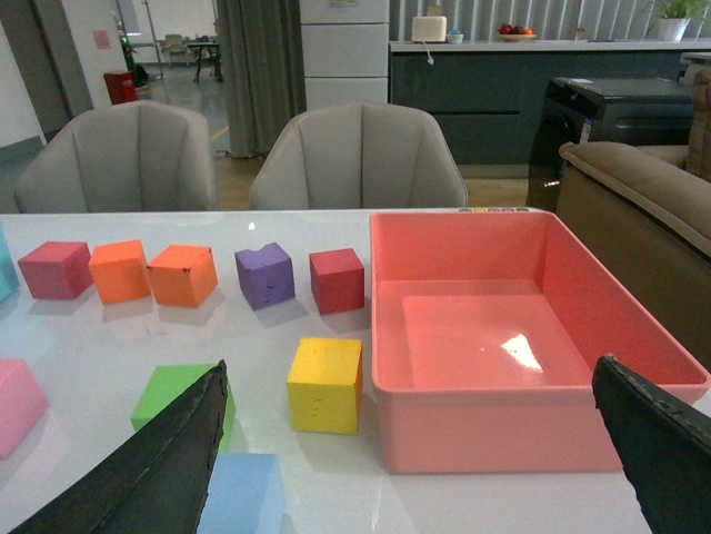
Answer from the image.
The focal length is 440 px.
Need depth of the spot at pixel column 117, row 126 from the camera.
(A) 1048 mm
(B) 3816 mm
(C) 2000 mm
A
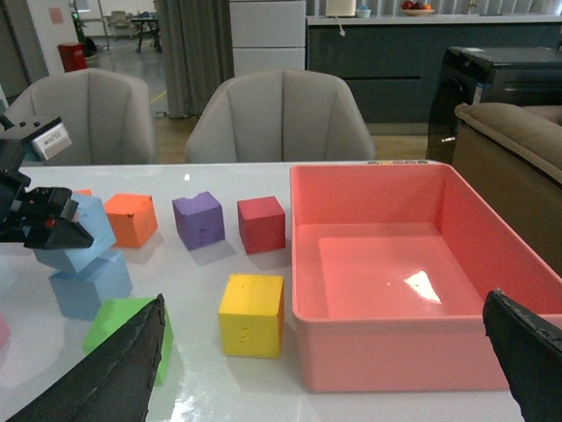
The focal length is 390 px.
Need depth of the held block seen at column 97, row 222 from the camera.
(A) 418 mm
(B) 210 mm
A
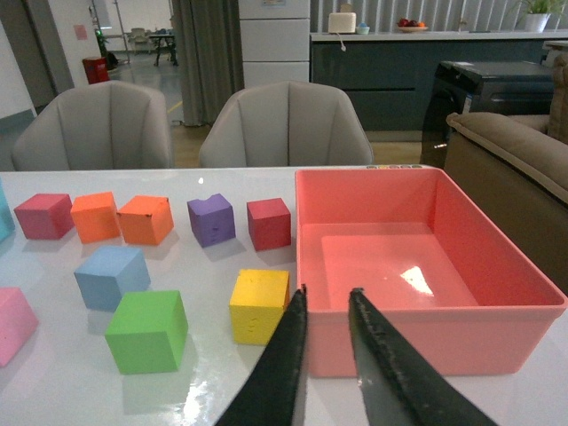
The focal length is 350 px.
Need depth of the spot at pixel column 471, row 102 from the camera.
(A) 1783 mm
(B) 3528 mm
A
